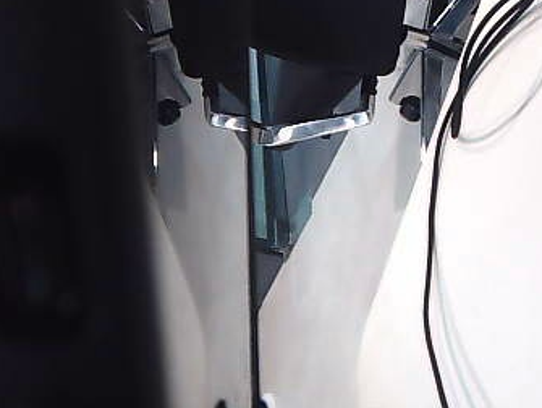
Question: Does the spot at pixel x=486, y=363 fall at a range of less than 200 millimetres from the camera? Return JSON.
Answer: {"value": false}

Question: Does the spot at pixel x=384, y=285 fall at a range of less than 730 millimetres from the camera? Return JSON.
Answer: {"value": true}

Question: Does the spot at pixel x=489, y=331 fall at a range of less than 600 millimetres from the camera? Return JSON.
Answer: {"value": true}

Question: Does the spot at pixel x=298, y=255 fall at a range of less than 5000 millimetres from the camera? Return JSON.
Answer: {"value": true}

